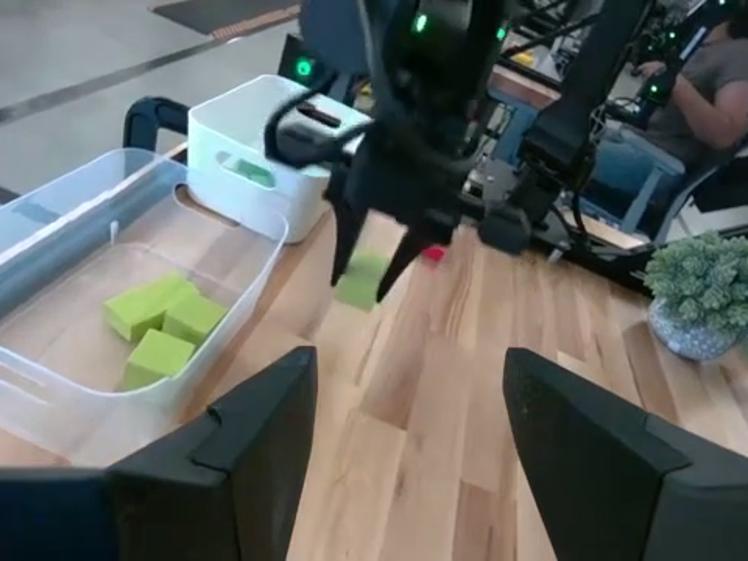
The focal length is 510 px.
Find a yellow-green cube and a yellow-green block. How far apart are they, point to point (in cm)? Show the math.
Yellow-green cube: at (137, 309), depth ≈ 33.5 cm
Yellow-green block: at (195, 314), depth ≈ 33.0 cm
Gap across the image ≈ 4.0 cm
Depth gap = 33.5 − 33.0 = 0.5 cm
Total distance = √(gap across the image² + depth gap²) = √(4.0² + 0.5²) = 4.0 cm
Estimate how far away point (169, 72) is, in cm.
268.2
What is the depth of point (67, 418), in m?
0.238
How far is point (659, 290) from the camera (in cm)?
53.7
